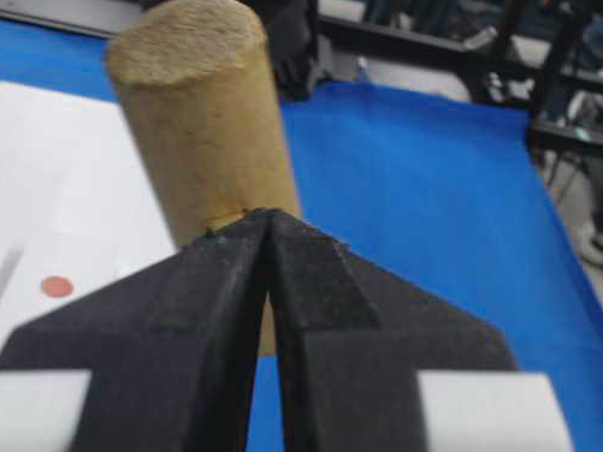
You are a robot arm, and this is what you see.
At what distance from the camera does the point at column 444, row 58 appear? A rough figure will do. Reply in plain English.
Answer: Seen from the camera, the point at column 444, row 58 lies at a depth of 37 inches.
What depth would a depth sensor at the camera report for the point at column 448, row 59? A rough figure will do. Reply in plain English.
Answer: The range from the camera to the point at column 448, row 59 is 37 inches.
So how far is the point at column 512, row 375 from the point at column 448, row 59? A rough figure will do. Reply in plain English.
Answer: The distance separating the point at column 512, row 375 and the point at column 448, row 59 is roughly 34 inches.
